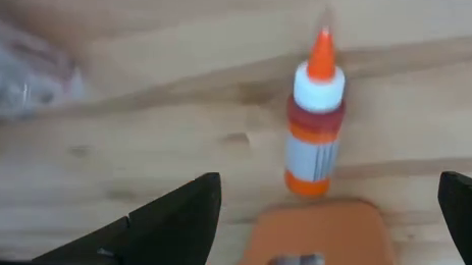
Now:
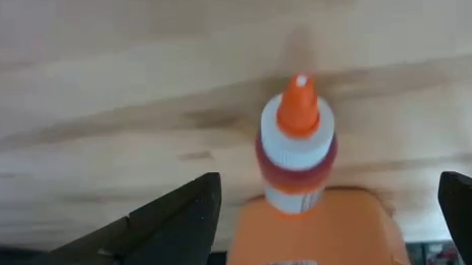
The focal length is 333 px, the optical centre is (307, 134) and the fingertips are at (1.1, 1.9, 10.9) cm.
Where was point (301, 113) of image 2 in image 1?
[324, 58]
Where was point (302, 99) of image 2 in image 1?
[325, 46]
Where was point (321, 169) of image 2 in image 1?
[336, 116]
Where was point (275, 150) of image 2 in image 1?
[302, 95]
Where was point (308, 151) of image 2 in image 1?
[326, 95]
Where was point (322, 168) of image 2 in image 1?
[337, 116]
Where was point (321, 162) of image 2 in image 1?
[336, 109]
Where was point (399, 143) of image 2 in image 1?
[397, 142]
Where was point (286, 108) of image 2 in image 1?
[314, 55]
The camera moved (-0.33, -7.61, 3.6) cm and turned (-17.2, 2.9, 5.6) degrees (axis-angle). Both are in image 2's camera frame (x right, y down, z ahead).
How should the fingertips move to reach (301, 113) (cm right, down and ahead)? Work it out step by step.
Same point in image 1: (324, 58)
Lens distortion: small
Without the rotation = (324, 58) rotated by (17.2, -2.9, -5.6) degrees = (294, -59)
Shift in y = -59 − 113 = -172 px
Pixels from centre = -59 − 134 = -193 px
Depth = (focal length × move down − pixels from centre × move ahead) / shift = (333 × (-7.61) − (-193) × 3.6) / (-172) = (-2534.13 − (-694.8)) / (-172) = -1839.33 / (-172) = 10.7 cm
Right of the camera = (x − centre x) × depth / focal length = (301 − 307) × 10.7 / 333 = -0.2 cm
Down from the camera = (y − centre y) × depth / focal length = (113 − 134) × 10.7 / 333 = -0.7 cm
From the fingertips = (right, down, depth) − fingertips = (-0.2, -0.7, 10.7) − (1.1, 1.9, 10.9) = (-1.3, -2.6, -0.2) cm
Between the fingers? no
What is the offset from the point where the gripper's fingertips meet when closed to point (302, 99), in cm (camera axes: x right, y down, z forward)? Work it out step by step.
Same point in image 1: (325, 46)
Lens distortion: small
Without the rotation = (325, 46) rotated by (17.2, -2.9, -5.6) degrees = (294, -75)
Shift in y = -75 − 99 = -174 px
Pixels from centre = -75 − 134 = -209 px
Depth = (focal length × move down − pixels from centre × move ahead) / shift = (333 × (-7.61) − (-209) × 3.6) / (-174) = (-2534.13 − (-752.4)) / (-174) = -1781.73 / (-174) = 10.2 cm
Right of the camera = (x − centre x) × depth / focal length = (302 − 307) × 10.2 / 333 = -0.2 cm
Down from the camera = (y − centre y) × depth / focal length = (99 − 134) × 10.2 / 333 = -1.1 cm
From the fingertips = (right, down, depth) − fingertips = (-0.2, -1.1, 10.2) − (1.1, 1.9, 10.9) = (-1.3, -3.0, -0.7) cm
Between the fingers? no
